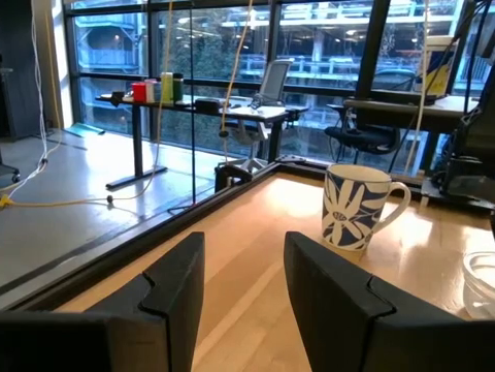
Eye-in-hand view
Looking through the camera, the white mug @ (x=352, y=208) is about 45.1 cm away.
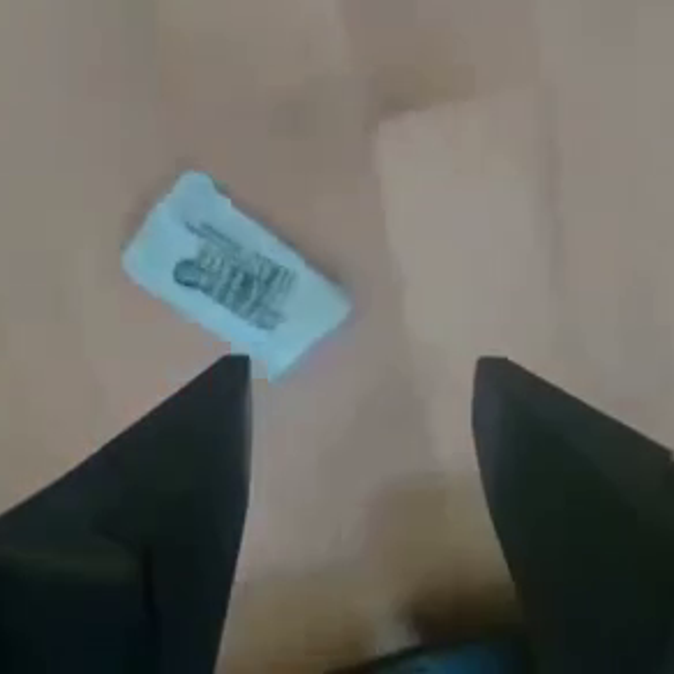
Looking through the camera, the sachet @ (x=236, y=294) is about 20.4 cm away.
